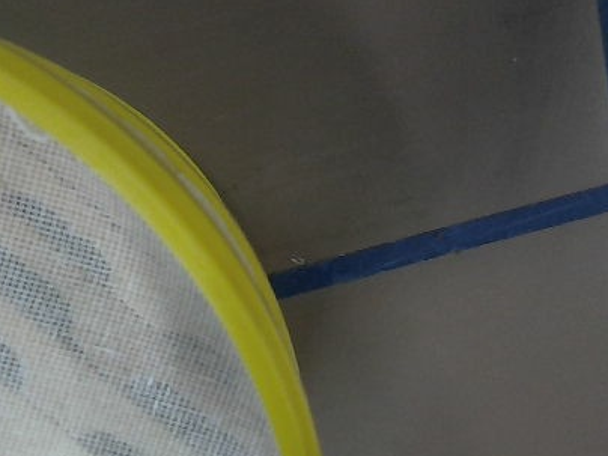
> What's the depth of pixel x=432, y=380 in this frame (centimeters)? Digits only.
26.2
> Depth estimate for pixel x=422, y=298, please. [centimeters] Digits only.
25.6
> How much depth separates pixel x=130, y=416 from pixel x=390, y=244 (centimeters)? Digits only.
7.2
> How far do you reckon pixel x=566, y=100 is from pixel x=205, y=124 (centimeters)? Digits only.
12.4
